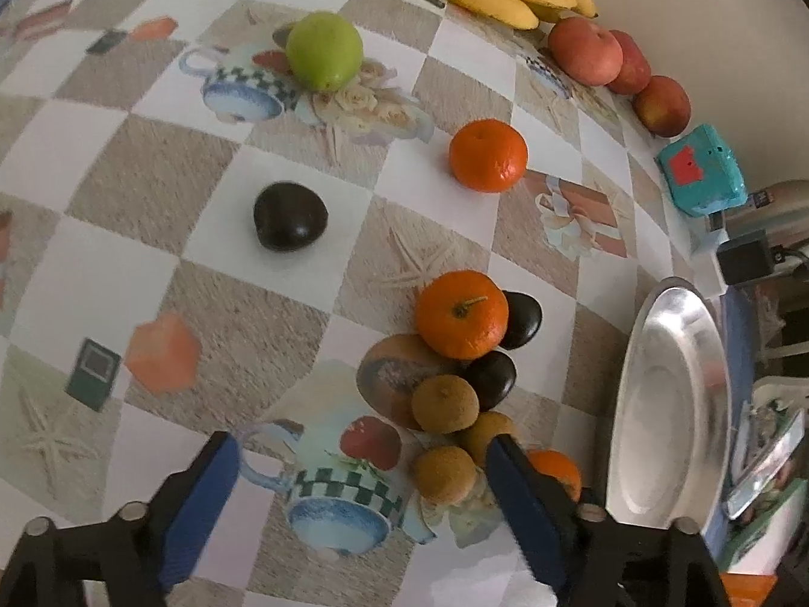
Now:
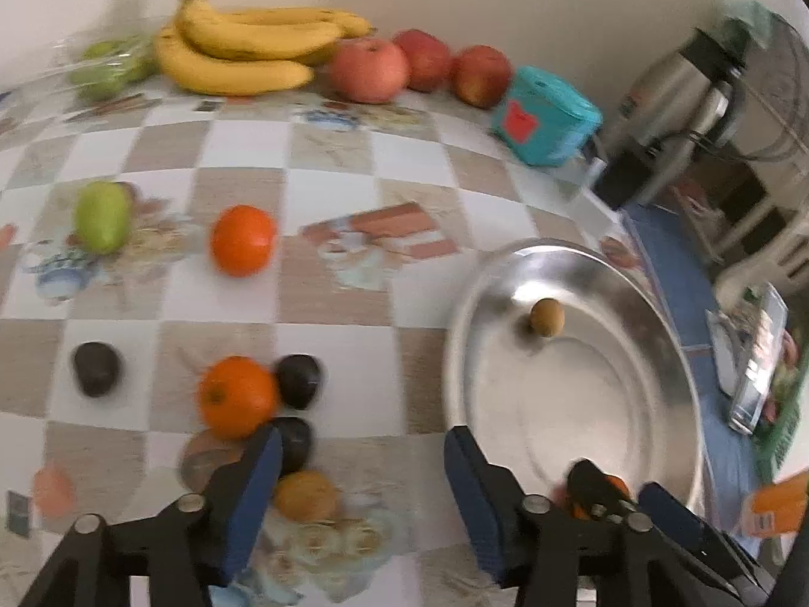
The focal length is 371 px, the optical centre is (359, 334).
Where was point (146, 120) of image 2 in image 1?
out of view
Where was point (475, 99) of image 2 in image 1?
[652, 122]
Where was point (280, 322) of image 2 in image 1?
[495, 252]
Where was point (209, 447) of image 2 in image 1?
[397, 355]
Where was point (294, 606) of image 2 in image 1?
[422, 545]
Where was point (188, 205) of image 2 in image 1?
[415, 87]
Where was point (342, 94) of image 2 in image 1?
[557, 58]
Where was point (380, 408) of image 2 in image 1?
[551, 371]
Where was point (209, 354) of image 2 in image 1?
[420, 253]
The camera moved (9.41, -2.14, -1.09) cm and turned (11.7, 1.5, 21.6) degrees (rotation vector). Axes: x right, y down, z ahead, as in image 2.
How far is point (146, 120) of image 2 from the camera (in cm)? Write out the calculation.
In image 1: out of view, so can't triangulate
Estimated depth ≈ 24.6 cm
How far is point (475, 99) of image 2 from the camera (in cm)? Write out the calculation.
In image 1: (652, 122)
Lens distortion: too large to triangulate
Estimated depth ≈ 34.1 cm
